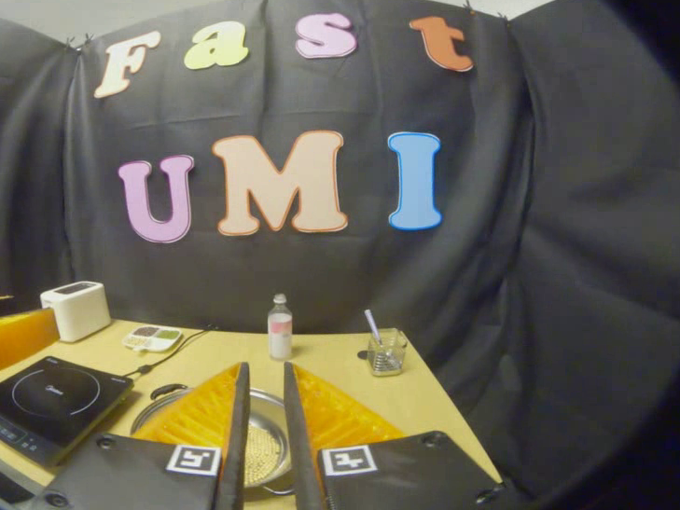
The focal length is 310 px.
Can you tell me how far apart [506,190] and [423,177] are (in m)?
0.304

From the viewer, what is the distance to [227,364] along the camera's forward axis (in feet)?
2.208

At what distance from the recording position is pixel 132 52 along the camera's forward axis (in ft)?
2.133

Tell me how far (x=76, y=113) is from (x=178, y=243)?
76.6cm

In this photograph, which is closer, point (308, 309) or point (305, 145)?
point (305, 145)

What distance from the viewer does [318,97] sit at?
2.513ft

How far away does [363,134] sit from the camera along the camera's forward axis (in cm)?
80.2

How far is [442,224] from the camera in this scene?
2.897 ft

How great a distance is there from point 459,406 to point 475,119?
1.190 meters

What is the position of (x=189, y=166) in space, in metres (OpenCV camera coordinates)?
(-0.436, -0.302, 0.772)

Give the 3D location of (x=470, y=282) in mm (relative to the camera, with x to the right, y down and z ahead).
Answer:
(437, 102, 924)

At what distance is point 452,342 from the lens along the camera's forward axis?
98.1 cm

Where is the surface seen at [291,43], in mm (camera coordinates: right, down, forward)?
(-104, -754, 715)

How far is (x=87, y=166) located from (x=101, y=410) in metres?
0.930

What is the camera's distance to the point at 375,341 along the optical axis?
0.702 metres

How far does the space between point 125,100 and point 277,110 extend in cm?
55.8

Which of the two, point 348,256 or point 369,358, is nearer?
point 369,358

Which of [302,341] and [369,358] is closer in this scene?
[369,358]

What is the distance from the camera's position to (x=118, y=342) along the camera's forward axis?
0.658 metres

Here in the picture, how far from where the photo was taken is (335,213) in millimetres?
847

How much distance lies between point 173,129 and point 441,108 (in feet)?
2.764
